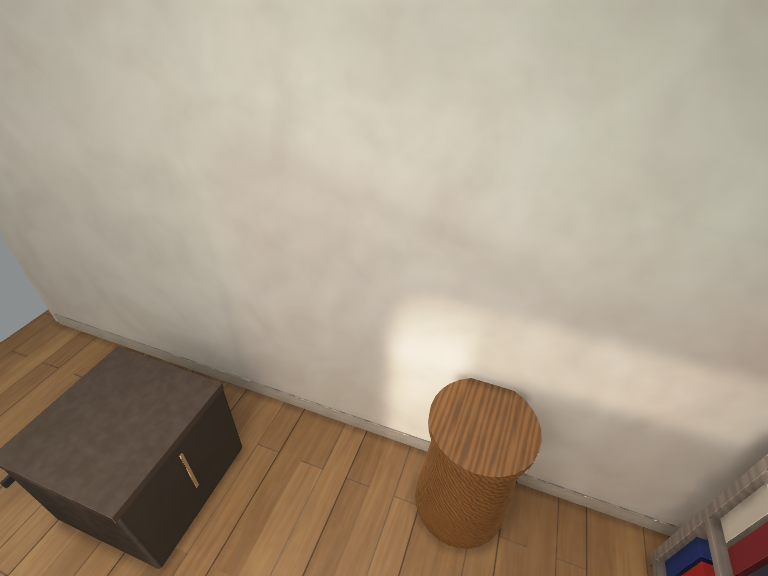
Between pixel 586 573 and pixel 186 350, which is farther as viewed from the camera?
pixel 186 350

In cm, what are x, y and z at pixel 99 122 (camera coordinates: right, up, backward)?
(-113.8, 66.2, -171.0)

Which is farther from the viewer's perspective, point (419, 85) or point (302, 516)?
point (302, 516)

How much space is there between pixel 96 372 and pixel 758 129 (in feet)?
8.247

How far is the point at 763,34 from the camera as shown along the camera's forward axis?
90.5 cm

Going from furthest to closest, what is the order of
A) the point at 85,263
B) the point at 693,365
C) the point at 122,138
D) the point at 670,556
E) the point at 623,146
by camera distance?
1. the point at 85,263
2. the point at 670,556
3. the point at 122,138
4. the point at 693,365
5. the point at 623,146

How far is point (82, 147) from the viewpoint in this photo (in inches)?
72.10

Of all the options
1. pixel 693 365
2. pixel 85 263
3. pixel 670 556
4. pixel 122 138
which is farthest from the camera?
pixel 85 263

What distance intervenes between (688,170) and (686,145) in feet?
0.224

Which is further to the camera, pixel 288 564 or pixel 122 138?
pixel 288 564

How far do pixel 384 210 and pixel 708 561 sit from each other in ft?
5.971

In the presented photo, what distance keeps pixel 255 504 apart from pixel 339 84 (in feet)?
6.253

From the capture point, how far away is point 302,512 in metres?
2.056

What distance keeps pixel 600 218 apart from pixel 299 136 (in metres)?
0.985

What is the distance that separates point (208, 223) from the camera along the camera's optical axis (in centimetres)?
184.5

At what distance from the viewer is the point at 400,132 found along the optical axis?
4.287 ft

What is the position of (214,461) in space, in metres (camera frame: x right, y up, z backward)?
(-0.812, -0.831, -2.049)

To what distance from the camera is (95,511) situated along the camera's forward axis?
1507mm

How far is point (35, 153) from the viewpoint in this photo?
6.440ft

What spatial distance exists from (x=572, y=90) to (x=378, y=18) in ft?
1.776

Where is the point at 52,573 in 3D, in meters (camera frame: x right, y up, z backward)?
(-1.419, -1.222, -1.831)

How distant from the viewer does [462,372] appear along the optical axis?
185.7cm

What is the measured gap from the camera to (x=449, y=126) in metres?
1.245
